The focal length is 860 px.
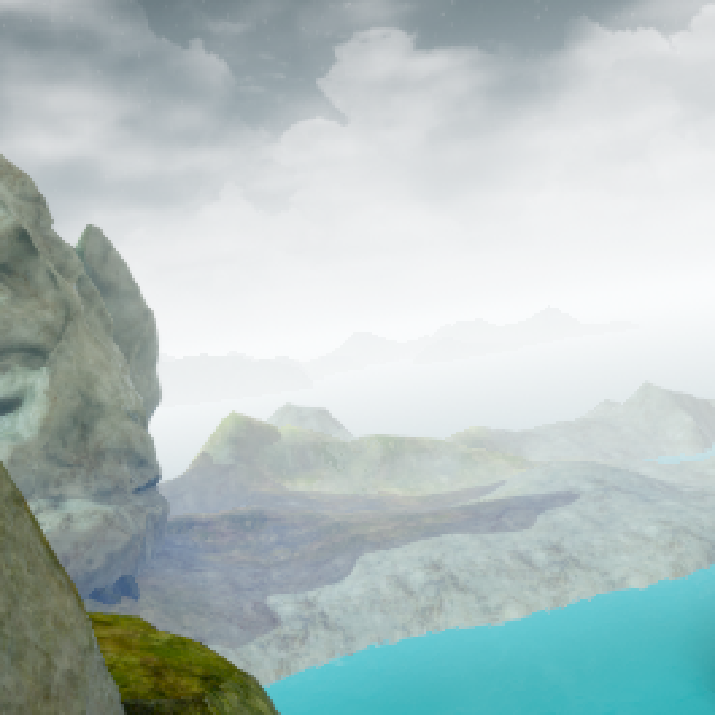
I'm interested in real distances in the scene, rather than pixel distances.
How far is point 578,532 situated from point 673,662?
12.4 metres

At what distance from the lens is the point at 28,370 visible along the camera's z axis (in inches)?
2171

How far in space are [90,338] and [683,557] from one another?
3964 centimetres

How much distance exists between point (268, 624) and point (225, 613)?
2.39m

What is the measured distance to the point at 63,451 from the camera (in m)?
53.3

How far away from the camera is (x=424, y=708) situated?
4447 cm

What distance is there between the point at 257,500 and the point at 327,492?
9892 mm

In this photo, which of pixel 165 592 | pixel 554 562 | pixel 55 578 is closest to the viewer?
pixel 55 578

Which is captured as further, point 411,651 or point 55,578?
point 411,651

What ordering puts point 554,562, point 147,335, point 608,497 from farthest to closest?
point 147,335, point 608,497, point 554,562

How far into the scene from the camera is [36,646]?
352 inches

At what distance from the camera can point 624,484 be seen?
64.0m

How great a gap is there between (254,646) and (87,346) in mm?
22370

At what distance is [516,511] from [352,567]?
42.2 feet

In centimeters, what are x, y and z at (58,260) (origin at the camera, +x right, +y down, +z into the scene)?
(-2156, -739, 6230)

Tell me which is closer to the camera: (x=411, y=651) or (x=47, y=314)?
(x=411, y=651)

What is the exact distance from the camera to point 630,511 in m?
59.3

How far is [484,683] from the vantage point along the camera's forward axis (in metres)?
45.7

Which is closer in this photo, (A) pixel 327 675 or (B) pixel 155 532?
(A) pixel 327 675

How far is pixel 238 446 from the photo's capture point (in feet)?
266

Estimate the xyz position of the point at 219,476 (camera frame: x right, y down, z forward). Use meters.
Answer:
(-11.86, 9.56, 78.14)

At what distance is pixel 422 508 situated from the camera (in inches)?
2711

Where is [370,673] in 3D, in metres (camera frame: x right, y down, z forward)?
(0.75, 15.46, 47.49)
